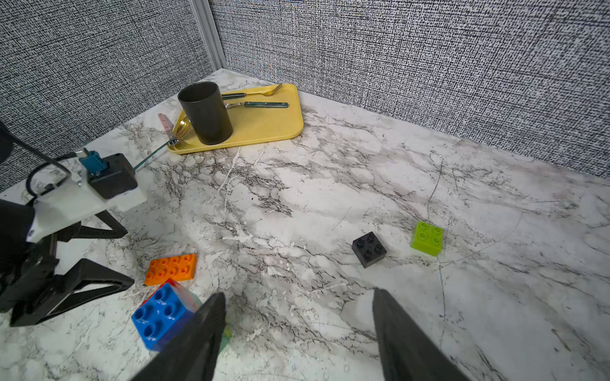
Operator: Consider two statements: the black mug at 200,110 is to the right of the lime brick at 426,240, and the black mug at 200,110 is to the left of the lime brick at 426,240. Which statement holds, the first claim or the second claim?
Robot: the second claim
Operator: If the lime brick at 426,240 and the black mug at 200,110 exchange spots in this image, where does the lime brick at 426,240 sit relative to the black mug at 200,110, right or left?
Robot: left
